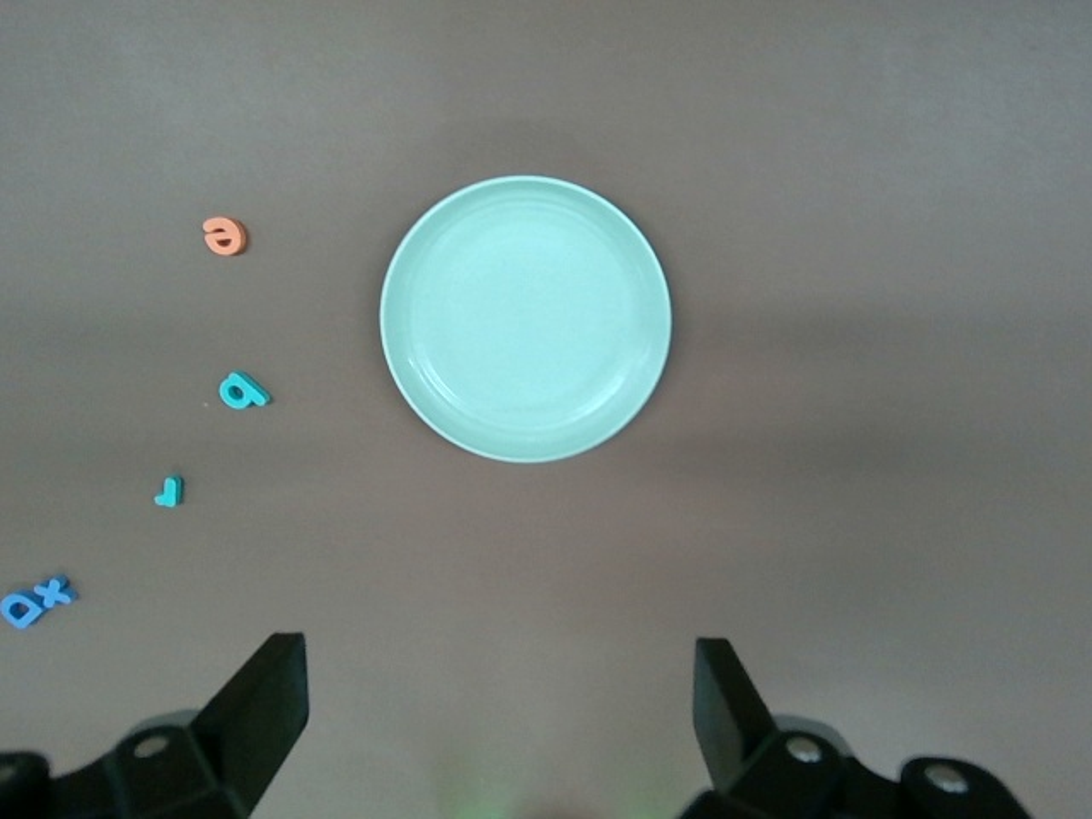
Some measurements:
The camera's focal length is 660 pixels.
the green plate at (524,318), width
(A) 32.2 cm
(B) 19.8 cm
B
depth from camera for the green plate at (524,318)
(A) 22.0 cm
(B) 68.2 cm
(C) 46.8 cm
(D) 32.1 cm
C
